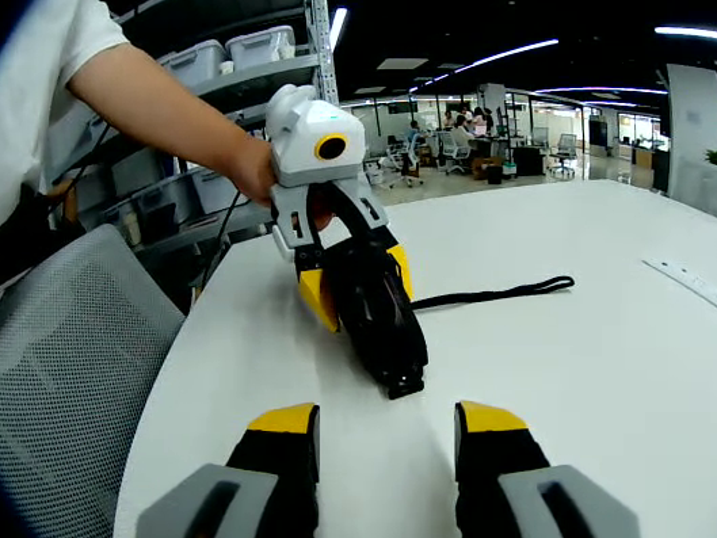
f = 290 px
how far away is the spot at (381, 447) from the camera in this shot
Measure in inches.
about 5.5 inches

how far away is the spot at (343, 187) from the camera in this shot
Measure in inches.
about 10.2 inches

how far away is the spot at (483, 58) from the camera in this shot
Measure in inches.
about 153.5 inches

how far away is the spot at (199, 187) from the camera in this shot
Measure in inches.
about 45.6 inches

